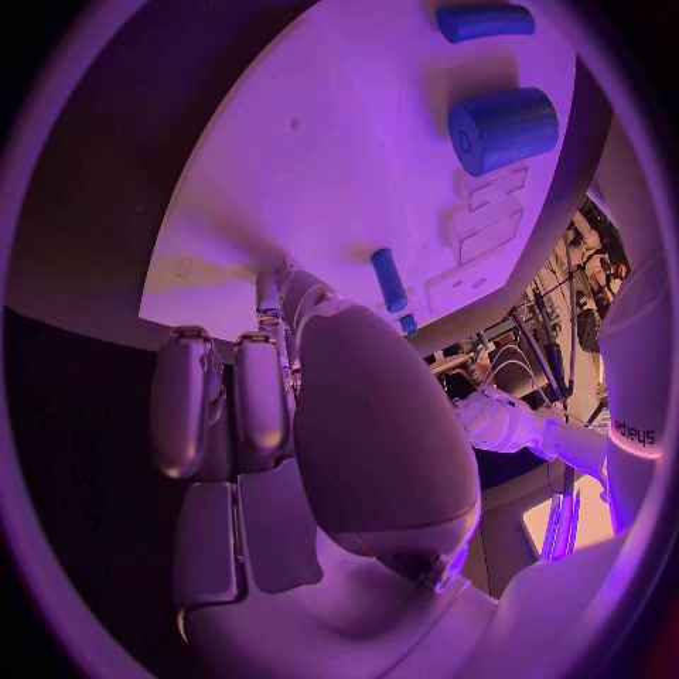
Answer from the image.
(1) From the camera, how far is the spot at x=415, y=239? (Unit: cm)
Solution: ~14.8 cm
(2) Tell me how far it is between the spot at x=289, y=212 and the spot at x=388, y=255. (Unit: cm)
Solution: ~7.7 cm
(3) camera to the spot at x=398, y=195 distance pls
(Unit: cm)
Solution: ~10.9 cm
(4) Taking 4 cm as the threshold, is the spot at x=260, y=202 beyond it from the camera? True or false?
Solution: true
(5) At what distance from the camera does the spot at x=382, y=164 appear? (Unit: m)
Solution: ~0.090 m
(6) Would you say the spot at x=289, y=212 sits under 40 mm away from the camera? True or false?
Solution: false
